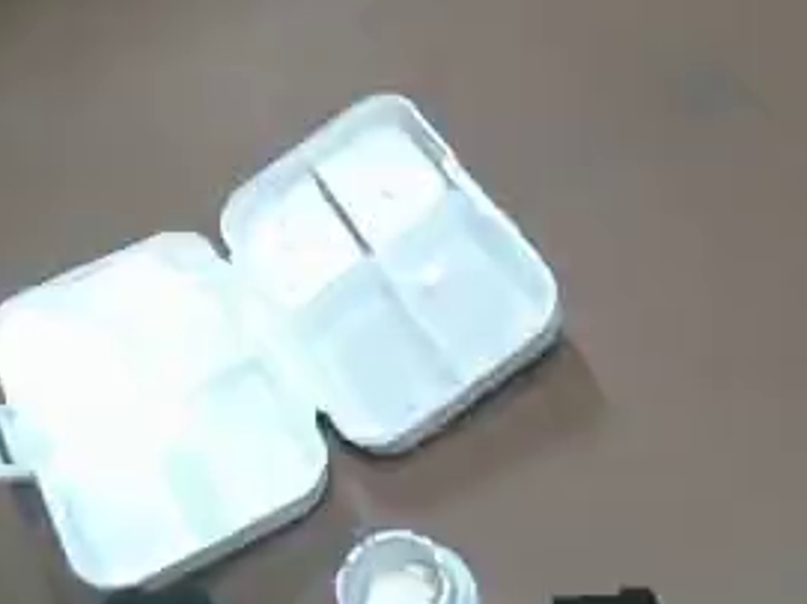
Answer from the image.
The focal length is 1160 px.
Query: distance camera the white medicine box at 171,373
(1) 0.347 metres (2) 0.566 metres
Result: (1) 0.347 metres
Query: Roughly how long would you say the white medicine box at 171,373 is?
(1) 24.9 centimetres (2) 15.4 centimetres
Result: (2) 15.4 centimetres
